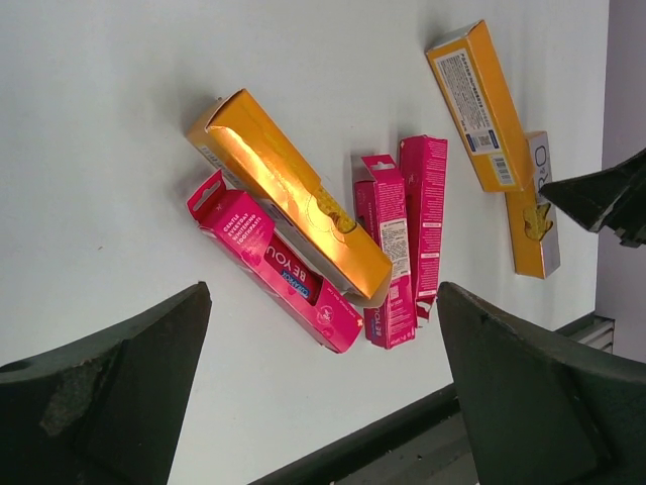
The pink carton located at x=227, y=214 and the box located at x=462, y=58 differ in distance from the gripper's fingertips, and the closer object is the pink carton.
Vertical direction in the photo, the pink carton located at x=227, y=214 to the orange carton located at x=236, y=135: up.
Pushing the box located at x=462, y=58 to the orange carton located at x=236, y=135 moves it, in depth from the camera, closer
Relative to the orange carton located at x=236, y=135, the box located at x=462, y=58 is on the right in the image.
